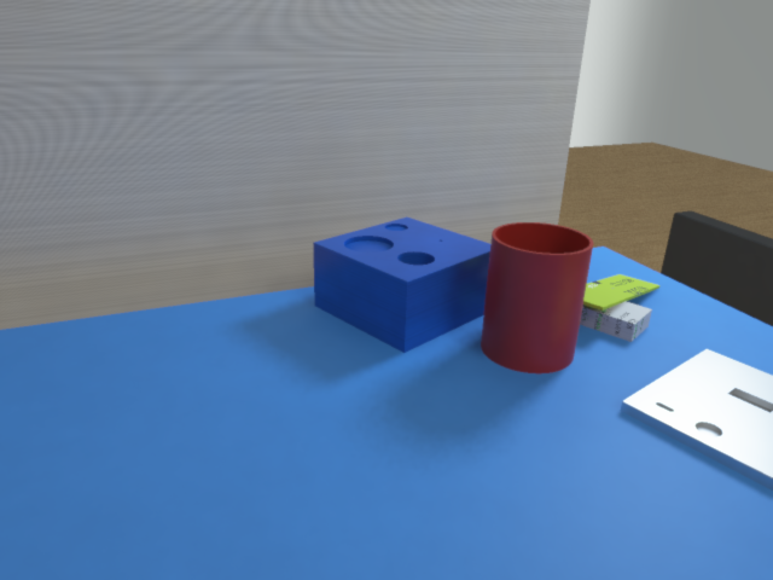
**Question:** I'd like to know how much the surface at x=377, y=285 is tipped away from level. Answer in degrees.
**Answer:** about 90°

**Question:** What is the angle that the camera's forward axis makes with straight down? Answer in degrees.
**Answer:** about 66°

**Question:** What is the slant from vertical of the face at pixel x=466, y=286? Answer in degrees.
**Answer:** about 0°

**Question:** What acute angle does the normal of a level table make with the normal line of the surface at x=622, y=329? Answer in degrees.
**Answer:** about 90°

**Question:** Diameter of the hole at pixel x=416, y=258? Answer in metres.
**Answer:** about 0.037 metres

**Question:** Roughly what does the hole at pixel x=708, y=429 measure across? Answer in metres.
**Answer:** about 0.020 metres

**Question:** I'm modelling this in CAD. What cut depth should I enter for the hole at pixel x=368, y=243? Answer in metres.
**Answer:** about 0.006 metres

